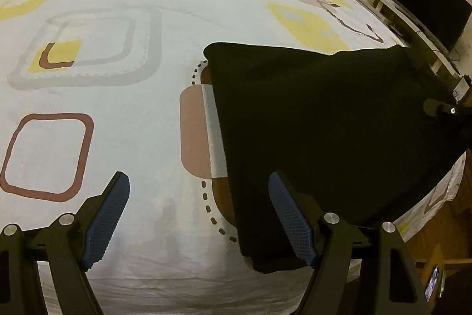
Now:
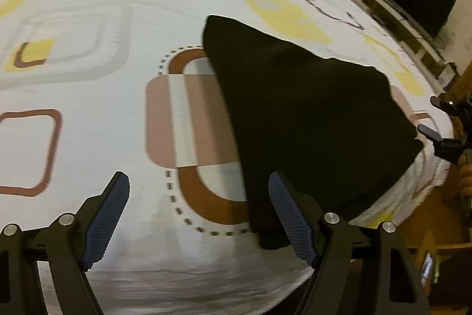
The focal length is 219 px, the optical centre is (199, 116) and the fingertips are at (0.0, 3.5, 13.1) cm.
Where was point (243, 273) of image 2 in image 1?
[269, 281]
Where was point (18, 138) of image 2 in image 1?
[45, 141]
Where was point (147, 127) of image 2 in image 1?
[181, 137]
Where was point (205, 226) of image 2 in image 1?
[236, 236]
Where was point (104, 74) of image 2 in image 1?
[136, 80]
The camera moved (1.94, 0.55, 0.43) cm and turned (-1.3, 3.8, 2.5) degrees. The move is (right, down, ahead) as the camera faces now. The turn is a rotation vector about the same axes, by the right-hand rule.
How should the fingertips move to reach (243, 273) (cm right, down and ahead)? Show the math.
In image 1: (269, 281)
Lens distortion: too large to triangulate
Depth ≈ 13.8 cm
Right of the camera ≈ 3.5 cm
Down from the camera ≈ 12.5 cm
From the fingertips = (right, down, depth) − fingertips = (3.5, 12.5, 13.8) − (0.0, 3.5, 13.1) = (3.5, 9.0, 0.7) cm
Between the fingers? no
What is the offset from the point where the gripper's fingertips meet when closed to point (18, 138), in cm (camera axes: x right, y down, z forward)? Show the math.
In image 1: (45, 141)
Lens distortion: too large to triangulate
Depth ≈ 17.1 cm
Right of the camera ≈ -19.0 cm
Down from the camera ≈ 2.3 cm
From the fingertips = (right, down, depth) − fingertips = (-19.0, 2.3, 17.1) − (0.0, 3.5, 13.1) = (-19.0, -1.2, 4.0) cm
Between the fingers? no
